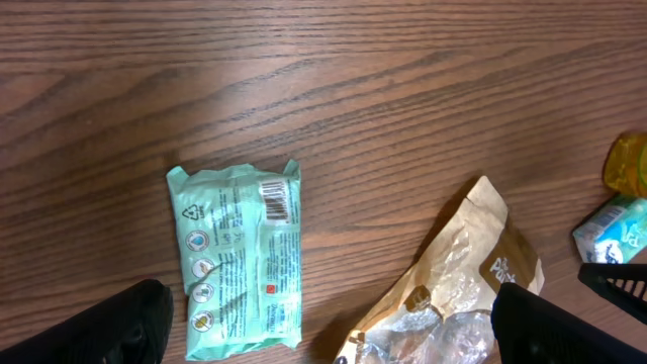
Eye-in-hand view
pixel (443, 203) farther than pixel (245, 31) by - 8 cm
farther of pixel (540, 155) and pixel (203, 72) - pixel (540, 155)
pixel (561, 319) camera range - 7 cm
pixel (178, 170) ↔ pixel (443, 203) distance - 20 cm
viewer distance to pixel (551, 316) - 7 cm
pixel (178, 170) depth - 19 cm
